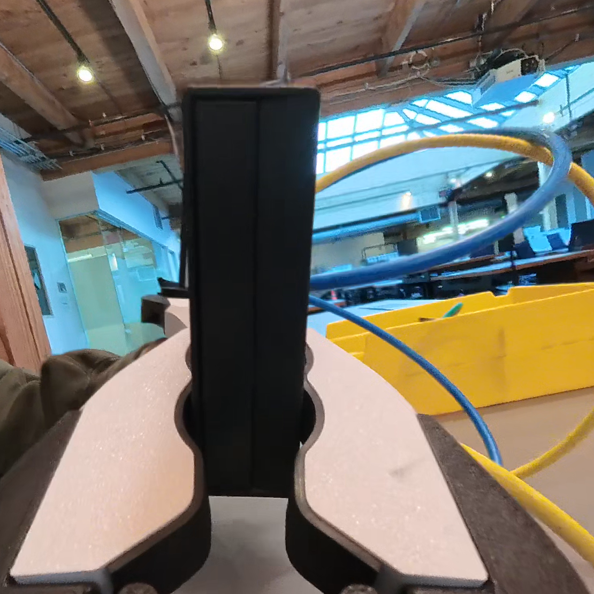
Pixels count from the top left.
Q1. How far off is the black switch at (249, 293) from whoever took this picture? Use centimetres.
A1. Depth: 8.4 centimetres.

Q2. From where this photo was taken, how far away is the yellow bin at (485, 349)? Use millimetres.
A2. Around 454 millimetres.

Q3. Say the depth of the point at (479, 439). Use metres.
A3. About 0.380 metres.

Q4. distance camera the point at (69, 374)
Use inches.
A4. 14.1 inches, roughly.

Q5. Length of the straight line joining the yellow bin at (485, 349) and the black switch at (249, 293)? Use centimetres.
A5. approx 42.2 centimetres

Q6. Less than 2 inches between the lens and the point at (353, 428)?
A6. no

